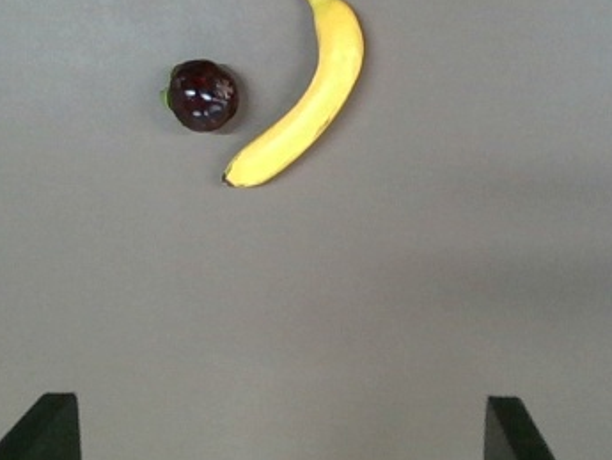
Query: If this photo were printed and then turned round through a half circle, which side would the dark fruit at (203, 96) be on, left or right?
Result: Right.
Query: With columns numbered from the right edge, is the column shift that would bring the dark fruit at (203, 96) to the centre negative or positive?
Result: Negative.
